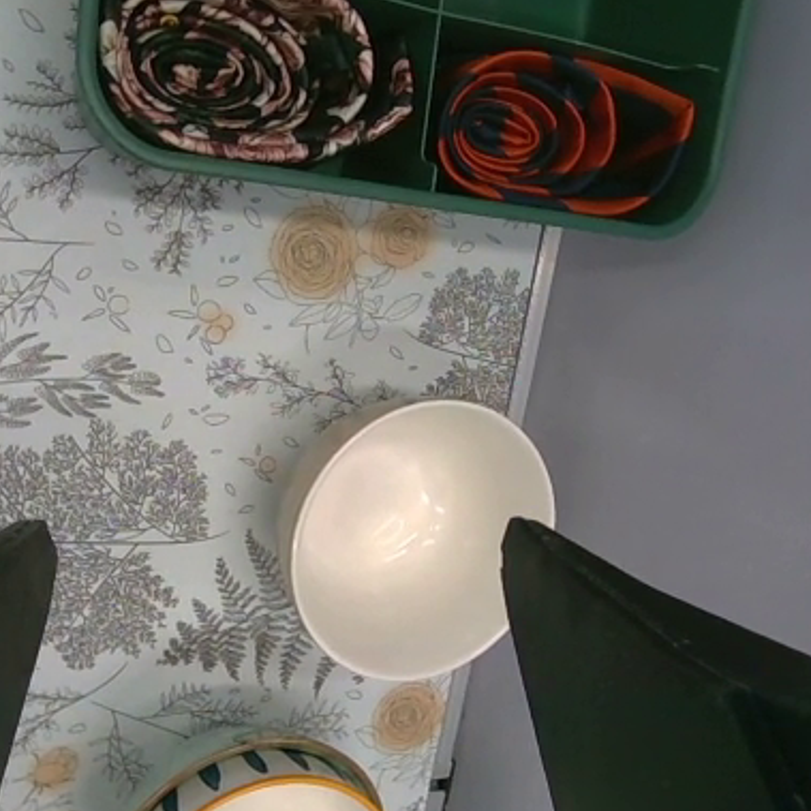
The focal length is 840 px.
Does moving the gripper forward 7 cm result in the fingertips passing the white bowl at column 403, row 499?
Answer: no
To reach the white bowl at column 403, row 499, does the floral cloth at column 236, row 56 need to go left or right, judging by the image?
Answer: right
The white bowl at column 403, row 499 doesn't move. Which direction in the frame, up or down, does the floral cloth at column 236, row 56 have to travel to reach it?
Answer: down
